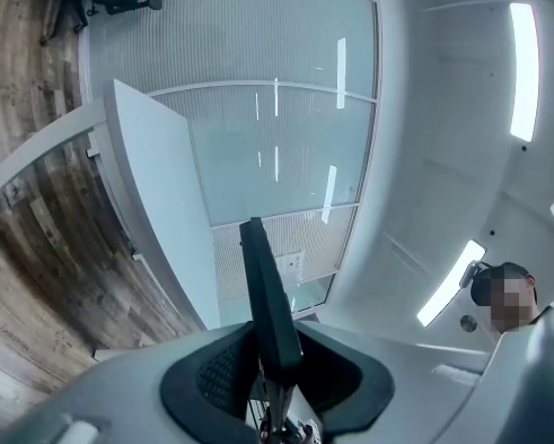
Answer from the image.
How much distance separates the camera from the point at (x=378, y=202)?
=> It's about 203 cm away.
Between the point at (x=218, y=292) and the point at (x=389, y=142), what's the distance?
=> Around 265 cm, point to point.
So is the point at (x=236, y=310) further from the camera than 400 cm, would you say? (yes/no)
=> no
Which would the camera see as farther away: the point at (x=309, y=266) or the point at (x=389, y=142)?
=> Looks like the point at (x=309, y=266).
